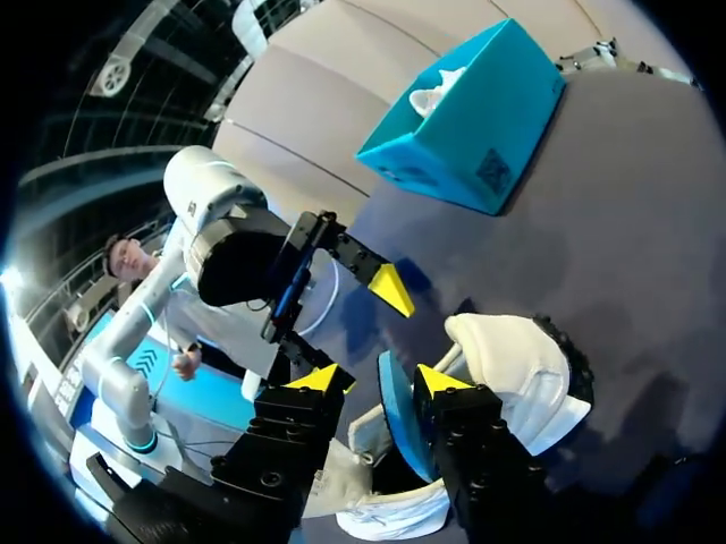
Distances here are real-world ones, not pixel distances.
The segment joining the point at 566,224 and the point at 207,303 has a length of 12.5 in.
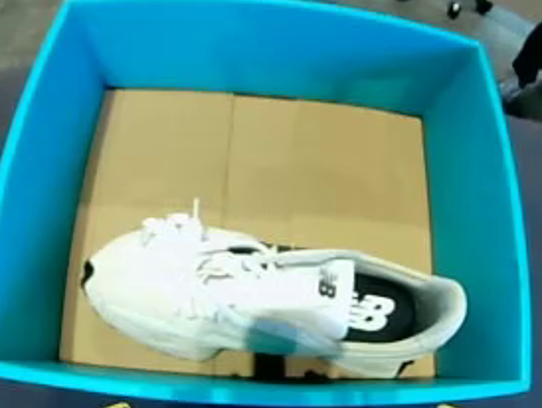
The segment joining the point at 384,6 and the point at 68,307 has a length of 69.3 in.
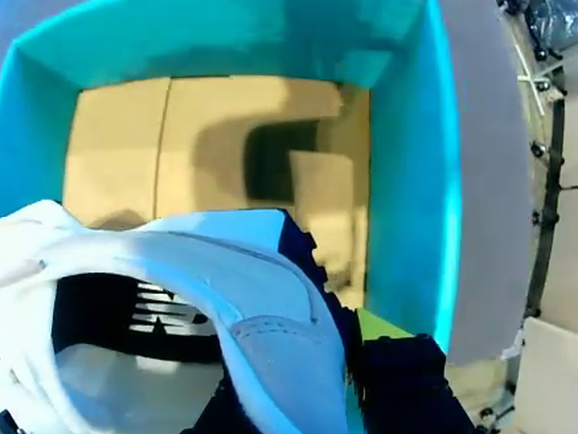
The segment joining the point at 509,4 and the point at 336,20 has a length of 79.0 in.
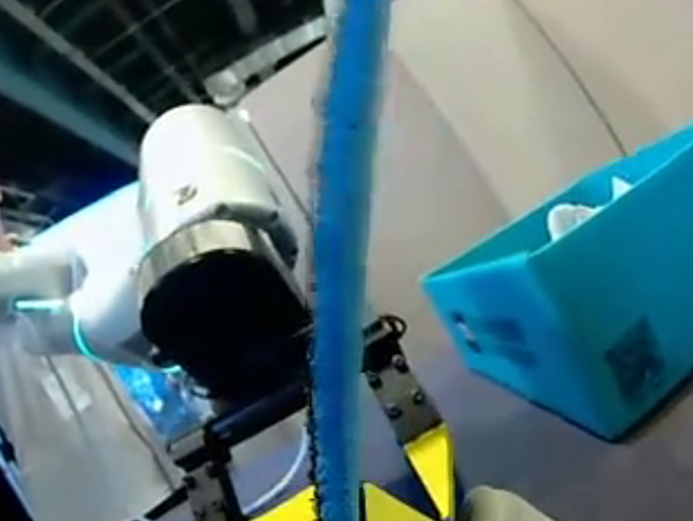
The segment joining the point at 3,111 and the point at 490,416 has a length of 216.9 in.
